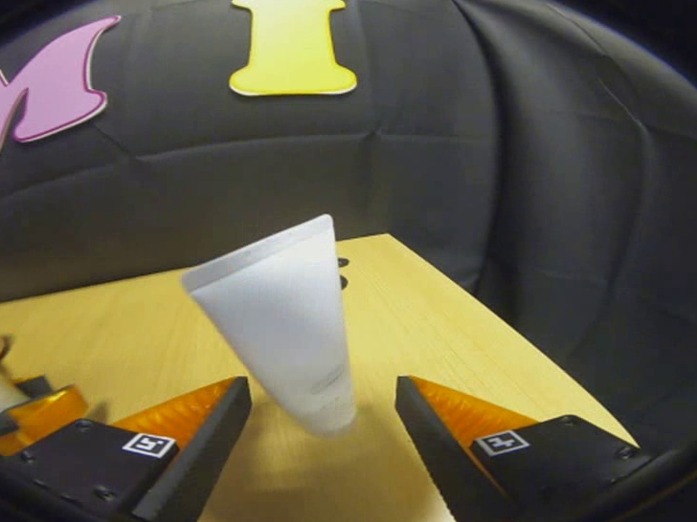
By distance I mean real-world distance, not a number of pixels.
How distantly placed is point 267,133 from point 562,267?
0.592 meters

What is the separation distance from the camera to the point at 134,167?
27.3cm

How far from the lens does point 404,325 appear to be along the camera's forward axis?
0.922 feet

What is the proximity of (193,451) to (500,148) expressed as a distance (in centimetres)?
62.9

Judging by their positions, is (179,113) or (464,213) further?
(464,213)

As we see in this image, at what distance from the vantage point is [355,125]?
1.175ft

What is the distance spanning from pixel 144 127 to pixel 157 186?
10.1cm

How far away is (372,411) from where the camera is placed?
0.597 feet

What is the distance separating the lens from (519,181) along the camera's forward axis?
483 mm

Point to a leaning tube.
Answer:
(286,322)

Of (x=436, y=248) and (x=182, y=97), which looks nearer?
(x=182, y=97)

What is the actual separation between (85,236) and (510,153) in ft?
2.507

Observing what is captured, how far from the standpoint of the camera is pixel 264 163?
0.347 metres

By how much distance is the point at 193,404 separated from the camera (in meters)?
0.096

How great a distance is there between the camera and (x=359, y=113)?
1.146 ft

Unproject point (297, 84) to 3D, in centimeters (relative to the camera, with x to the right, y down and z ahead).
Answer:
(-5.7, -26.5, 30.0)

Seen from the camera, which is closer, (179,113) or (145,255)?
(179,113)

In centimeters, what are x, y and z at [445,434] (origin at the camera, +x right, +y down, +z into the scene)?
(3.7, 6.8, 8.0)
